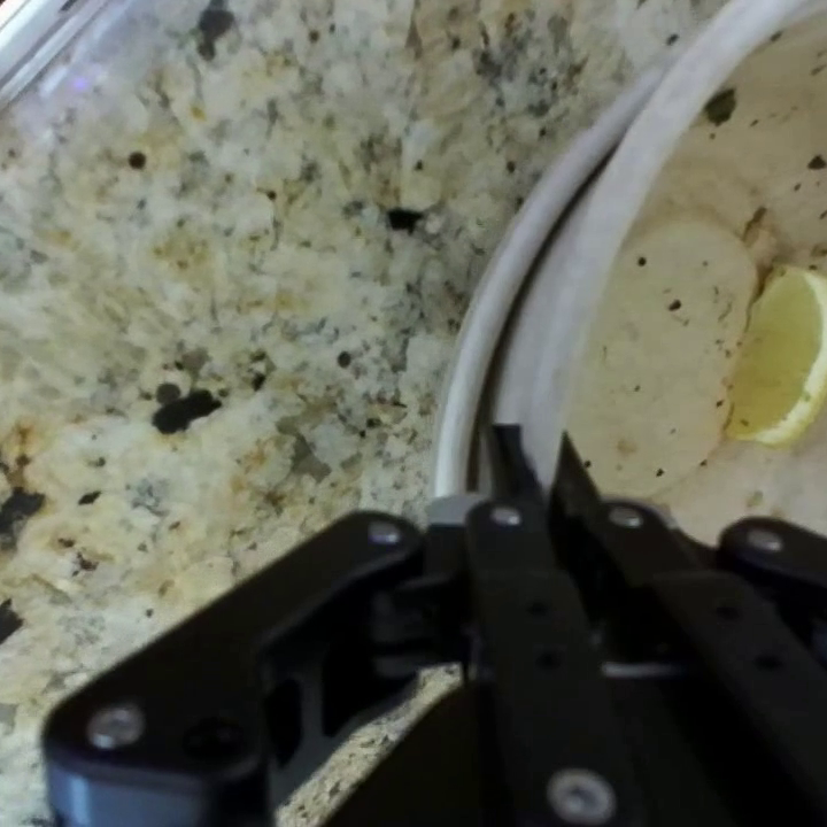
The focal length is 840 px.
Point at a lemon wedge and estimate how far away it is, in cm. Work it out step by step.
Pixel: (788, 357)
Edge pixels: (762, 444), (813, 272)
Span in the image = √((813 - 762)² + (444 - 272)²) = 179 px
Real span ≈ 5.3 cm
Depth = focal length × real span / span in the image = 840 × 5.3 / 179 = 24.9 cm
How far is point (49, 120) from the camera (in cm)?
18.3
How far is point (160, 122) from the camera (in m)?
0.190
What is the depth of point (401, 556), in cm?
11.7
